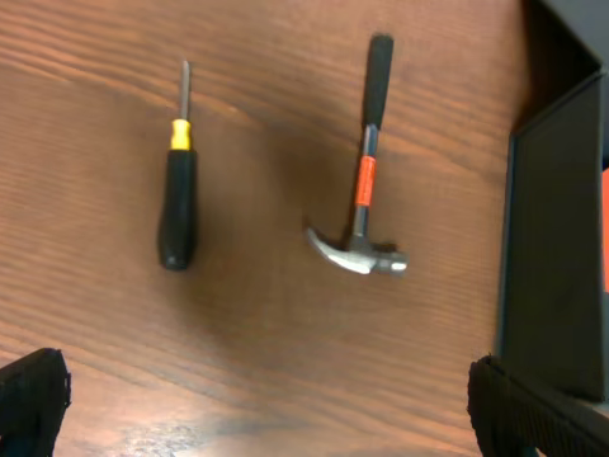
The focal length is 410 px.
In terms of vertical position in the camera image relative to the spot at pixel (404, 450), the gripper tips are further up.
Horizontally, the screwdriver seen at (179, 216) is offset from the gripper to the left.
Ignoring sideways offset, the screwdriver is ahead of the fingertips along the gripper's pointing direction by 6 inches.
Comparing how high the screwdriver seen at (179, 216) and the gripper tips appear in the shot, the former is higher.
